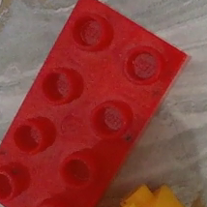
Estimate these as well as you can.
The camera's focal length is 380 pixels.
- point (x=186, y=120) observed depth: 11 centimetres
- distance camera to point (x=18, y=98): 13 centimetres
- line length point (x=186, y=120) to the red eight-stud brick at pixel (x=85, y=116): 3 centimetres
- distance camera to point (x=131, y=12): 11 centimetres
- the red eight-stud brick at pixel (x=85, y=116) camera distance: 10 centimetres
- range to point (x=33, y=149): 10 centimetres
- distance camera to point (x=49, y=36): 12 centimetres
